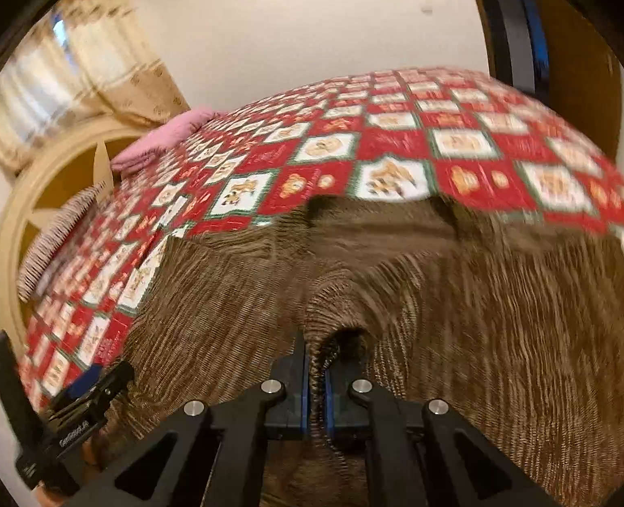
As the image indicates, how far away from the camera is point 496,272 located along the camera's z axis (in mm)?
120

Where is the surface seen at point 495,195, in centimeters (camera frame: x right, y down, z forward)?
(16.3, -5.6, 17.4)

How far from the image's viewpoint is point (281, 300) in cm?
16.3

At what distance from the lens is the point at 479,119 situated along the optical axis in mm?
286

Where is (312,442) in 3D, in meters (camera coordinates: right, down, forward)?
(0.000, 0.089, 0.094)

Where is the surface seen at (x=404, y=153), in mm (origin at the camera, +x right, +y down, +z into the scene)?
(107, -119, 262)

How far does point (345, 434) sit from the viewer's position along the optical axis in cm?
5.8

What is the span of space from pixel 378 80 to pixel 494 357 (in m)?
0.882

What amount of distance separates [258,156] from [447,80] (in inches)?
23.24

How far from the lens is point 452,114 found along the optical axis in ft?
1.041

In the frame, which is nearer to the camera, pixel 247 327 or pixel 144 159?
pixel 247 327

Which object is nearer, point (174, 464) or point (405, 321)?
point (174, 464)

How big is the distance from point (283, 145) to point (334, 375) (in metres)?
0.377

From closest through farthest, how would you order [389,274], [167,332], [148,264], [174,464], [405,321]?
[174,464] < [405,321] < [389,274] < [167,332] < [148,264]

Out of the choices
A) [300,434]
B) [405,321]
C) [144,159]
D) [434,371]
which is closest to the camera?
[300,434]

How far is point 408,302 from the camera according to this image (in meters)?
0.131

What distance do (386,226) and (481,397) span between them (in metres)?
0.134

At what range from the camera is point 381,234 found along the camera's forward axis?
0.179 metres

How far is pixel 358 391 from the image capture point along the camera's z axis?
2.72 inches

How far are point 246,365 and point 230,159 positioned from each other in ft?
1.338

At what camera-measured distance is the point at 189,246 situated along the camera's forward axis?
23.5 cm

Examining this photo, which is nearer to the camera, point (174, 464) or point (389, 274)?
point (174, 464)

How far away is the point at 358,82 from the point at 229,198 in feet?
2.453
